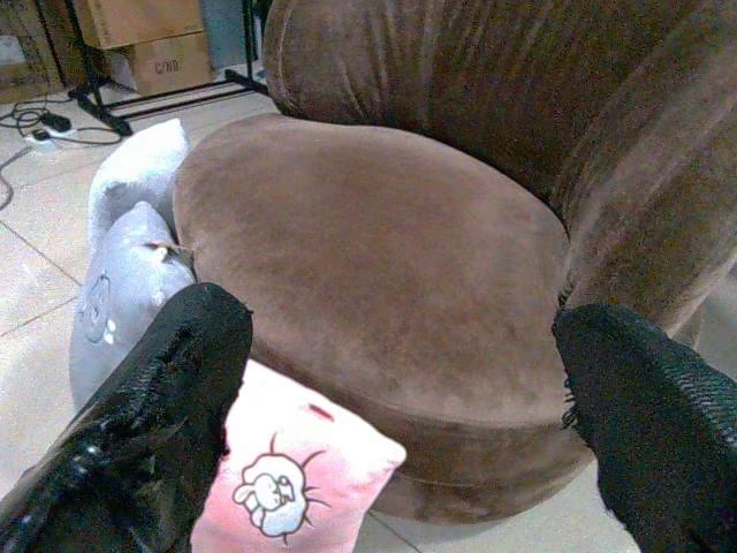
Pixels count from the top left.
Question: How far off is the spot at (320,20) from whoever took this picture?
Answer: 81.0 centimeters.

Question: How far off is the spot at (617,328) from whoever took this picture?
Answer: 8.4 centimeters.

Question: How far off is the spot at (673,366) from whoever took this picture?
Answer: 7.1 centimeters.

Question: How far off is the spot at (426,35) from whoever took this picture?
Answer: 81.5 centimeters.

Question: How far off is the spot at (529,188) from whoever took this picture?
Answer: 74.2 centimeters.

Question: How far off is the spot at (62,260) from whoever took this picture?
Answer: 109.9 centimeters.

